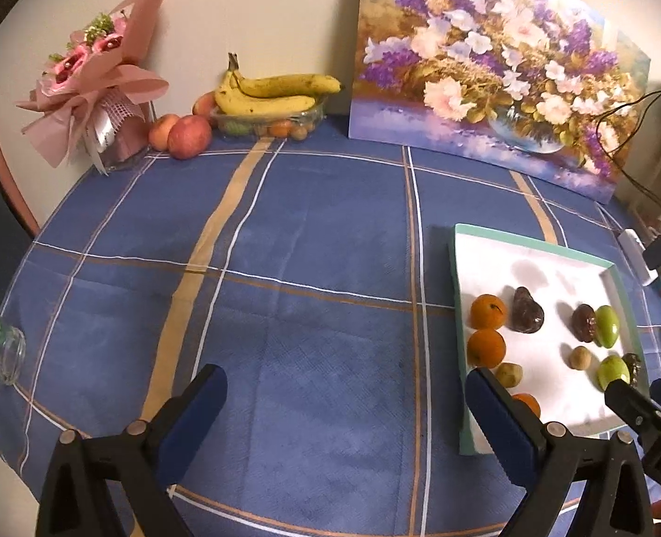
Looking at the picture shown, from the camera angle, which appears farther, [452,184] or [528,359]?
[452,184]

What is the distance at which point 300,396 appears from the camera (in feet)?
0.69

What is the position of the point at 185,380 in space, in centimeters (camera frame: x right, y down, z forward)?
(-12.6, 9.4, 21.0)

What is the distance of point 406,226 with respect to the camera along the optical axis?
0.32 meters

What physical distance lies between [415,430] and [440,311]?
0.12 meters

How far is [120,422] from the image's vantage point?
0.18 m

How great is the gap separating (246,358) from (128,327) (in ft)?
0.45

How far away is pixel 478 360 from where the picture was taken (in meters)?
0.21

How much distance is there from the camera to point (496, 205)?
34.8cm

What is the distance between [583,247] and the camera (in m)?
0.31

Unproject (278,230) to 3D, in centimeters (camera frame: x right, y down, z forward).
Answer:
(-5.7, -4.2, 30.9)

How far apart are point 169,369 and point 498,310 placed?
0.30 metres

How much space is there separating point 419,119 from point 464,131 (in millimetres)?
78

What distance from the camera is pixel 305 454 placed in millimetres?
182

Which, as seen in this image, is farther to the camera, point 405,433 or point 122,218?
point 122,218

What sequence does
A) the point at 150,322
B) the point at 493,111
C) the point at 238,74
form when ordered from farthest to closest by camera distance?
the point at 238,74, the point at 493,111, the point at 150,322

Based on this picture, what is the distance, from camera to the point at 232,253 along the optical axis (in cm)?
28.9

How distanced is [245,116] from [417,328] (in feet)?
1.27

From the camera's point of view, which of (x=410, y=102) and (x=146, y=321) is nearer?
(x=146, y=321)

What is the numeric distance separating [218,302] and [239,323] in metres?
0.03

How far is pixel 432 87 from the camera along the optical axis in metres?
0.36

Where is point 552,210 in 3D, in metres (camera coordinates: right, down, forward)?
(0.356, -0.100, 0.355)

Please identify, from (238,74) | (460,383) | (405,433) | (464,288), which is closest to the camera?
(405,433)
